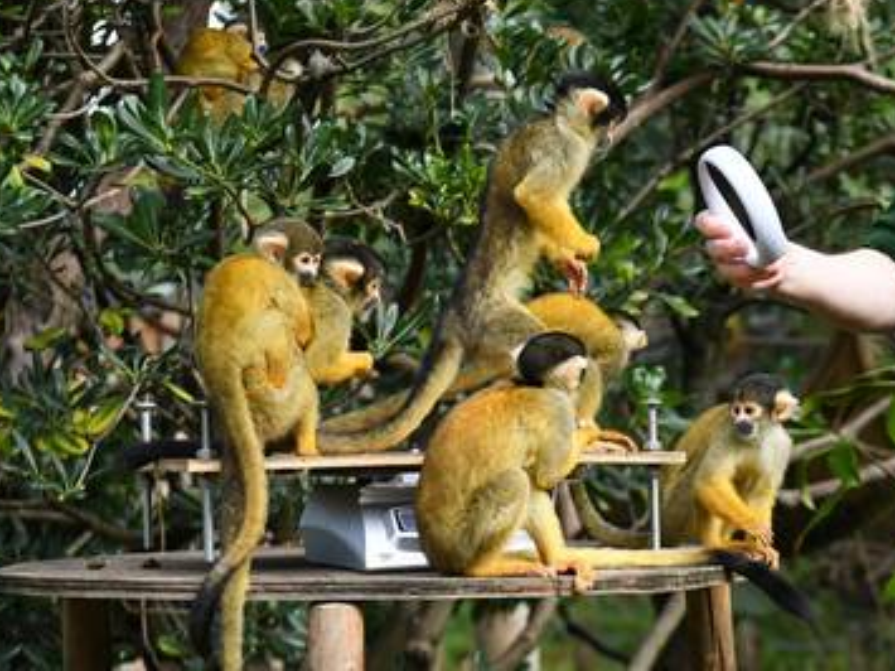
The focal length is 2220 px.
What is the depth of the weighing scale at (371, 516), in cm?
366.0
